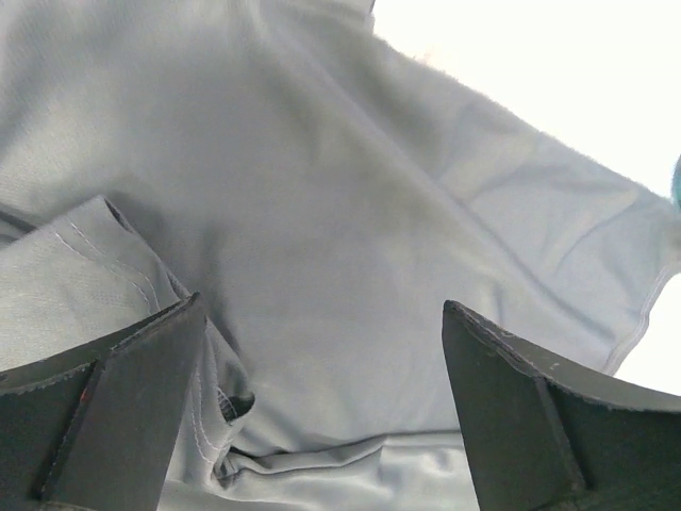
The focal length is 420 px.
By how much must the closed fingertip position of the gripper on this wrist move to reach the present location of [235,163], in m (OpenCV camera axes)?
(-0.036, -0.056, 0.021)

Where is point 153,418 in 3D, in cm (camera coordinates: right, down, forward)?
(-4.9, 4.2, 10.9)

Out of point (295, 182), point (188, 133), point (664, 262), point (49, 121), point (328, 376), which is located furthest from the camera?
point (664, 262)

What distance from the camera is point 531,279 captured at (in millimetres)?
289

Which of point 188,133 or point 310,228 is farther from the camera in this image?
point 310,228

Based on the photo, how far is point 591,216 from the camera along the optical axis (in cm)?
29.2

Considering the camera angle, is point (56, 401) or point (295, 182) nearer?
point (56, 401)

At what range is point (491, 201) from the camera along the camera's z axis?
0.796 feet

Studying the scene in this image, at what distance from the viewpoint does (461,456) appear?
341mm

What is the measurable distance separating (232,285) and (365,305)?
2.99 inches

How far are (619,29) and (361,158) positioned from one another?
176mm

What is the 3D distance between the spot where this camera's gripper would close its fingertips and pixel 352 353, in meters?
0.10

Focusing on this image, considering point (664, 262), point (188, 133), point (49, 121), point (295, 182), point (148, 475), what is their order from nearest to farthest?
1. point (148, 475)
2. point (49, 121)
3. point (188, 133)
4. point (295, 182)
5. point (664, 262)

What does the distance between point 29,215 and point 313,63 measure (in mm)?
120

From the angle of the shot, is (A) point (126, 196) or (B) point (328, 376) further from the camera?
(B) point (328, 376)

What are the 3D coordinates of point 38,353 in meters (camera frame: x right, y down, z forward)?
(-0.119, 0.038, 0.164)

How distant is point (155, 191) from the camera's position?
0.528 ft

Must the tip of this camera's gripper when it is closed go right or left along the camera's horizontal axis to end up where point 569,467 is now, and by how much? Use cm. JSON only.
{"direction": "right", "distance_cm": 4.3}

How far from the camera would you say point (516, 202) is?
0.25m

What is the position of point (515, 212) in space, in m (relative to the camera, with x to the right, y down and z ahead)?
(0.109, -0.028, 0.255)

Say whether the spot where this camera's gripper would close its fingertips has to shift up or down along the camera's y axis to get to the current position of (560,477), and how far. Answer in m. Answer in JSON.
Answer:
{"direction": "down", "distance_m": 0.019}

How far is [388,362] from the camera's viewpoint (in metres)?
0.26

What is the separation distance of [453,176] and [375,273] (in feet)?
0.22

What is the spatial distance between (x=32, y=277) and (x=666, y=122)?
15.03 inches

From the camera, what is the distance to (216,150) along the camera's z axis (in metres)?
0.17

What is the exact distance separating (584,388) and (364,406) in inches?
8.10

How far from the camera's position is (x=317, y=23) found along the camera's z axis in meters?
0.16
